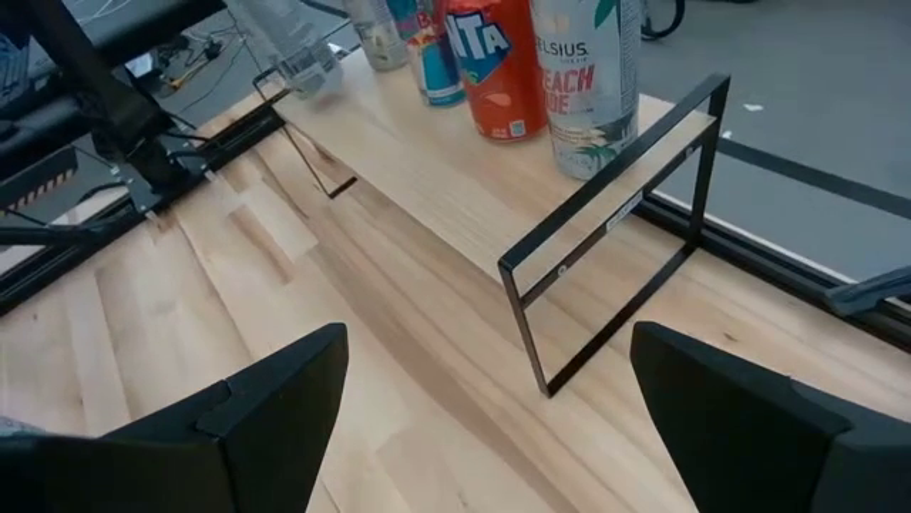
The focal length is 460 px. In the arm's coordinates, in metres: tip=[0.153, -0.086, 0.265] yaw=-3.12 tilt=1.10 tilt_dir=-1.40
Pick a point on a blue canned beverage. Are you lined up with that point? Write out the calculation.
Blue canned beverage: pixel (422, 23)
Where the gripper would land, going straight down: below the picture
Offset right in the picture ~ -0.049 m
Offset up in the picture ~ 0.320 m
Picture right, in the arm's axes = (cos(yaw), sin(yaw)) = (cos(-3.12), sin(-3.12)) = (-1.000, -0.022)
Picture up, in the arm's axes = (-sin(yaw), cos(yaw)) = (0.022, -1.000)
Move = offset right * picture right + offset up * picture up = -0.049 * (-1.000, -0.022) + 0.320 * (0.022, -1.000) = (0.056, -0.319) m
Target = tip + move = (0.153, -0.086) + (0.056, -0.319) = (0.209, -0.405) m
Distance to move = sqrt(0.056**2 + (-0.319)**2) = 0.324 m
Lined up (within 0.02 m)? 0.324 >= 0.02, so no
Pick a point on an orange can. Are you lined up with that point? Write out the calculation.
Orange can: pixel (488, 23)
Where the gripper would land, going straight down: below the picture
Offset right in the picture ~ 0.004 m
Offset up in the picture ~ 0.239 m
Picture right, in the arm's axes = (cos(yaw), sin(yaw)) = (cos(-3.12), sin(-3.12)) = (-1.000, -0.022)
Picture up, in the arm's axes = (-sin(yaw), cos(yaw)) = (0.022, -1.000)
Move = offset right * picture right + offset up * picture up = 0.004 * (-1.000, -0.022) + 0.239 * (0.022, -1.000) = (0.001, -0.239) m
Target = tip + move = (0.153, -0.086) + (0.001, -0.239) = (0.154, -0.325) m
Distance to move = sqrt(0.001**2 + (-0.239)**2) = 0.239 m
Lined up (within 0.02 m)? 0.239 >= 0.02, so no
